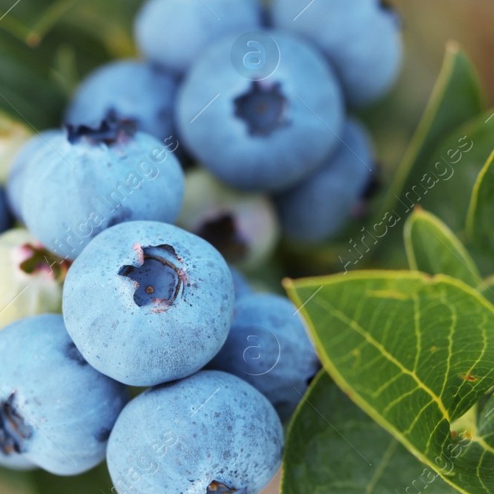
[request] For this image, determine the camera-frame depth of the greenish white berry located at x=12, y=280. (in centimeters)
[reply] Around 10.1 cm.
